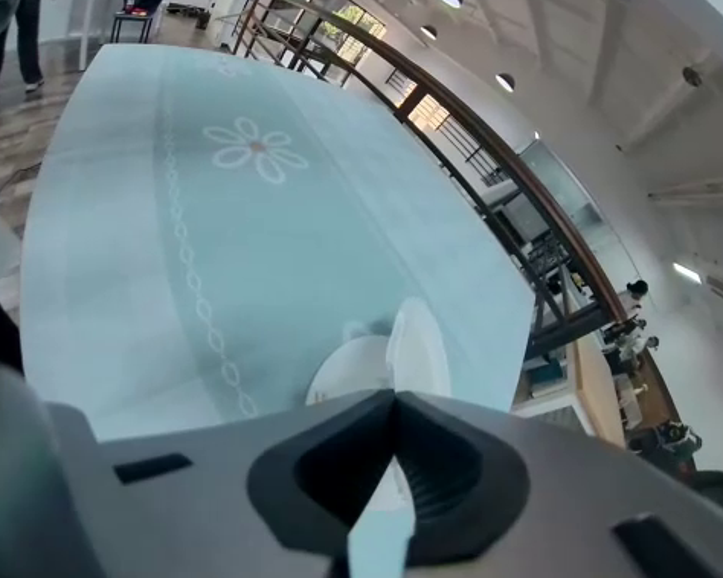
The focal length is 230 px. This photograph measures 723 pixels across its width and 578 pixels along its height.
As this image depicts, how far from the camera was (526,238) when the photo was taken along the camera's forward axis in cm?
513.7

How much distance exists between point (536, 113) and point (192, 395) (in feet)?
23.280

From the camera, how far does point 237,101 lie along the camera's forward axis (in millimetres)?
319

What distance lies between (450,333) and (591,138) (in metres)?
6.742

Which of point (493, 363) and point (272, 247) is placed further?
point (493, 363)

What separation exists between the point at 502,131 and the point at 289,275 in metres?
7.172

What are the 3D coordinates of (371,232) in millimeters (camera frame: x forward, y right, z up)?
(332, 14, 83)

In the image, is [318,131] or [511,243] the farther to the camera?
[511,243]

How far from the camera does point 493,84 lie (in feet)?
13.442

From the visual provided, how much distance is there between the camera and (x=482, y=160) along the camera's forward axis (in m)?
5.403

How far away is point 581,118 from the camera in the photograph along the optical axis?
3020mm

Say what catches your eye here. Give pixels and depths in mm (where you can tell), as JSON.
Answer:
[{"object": "bottom plate", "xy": [339, 374], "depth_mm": 195}, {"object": "top plate", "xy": [414, 340]}]

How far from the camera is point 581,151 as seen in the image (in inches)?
132.34

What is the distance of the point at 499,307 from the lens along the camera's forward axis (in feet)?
1.471

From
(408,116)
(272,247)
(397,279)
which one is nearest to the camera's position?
(272,247)

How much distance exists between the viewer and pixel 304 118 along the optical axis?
407 mm

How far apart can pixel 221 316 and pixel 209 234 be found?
0.273 ft

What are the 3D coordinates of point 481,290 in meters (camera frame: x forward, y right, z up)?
(0.434, 0.245, -0.005)
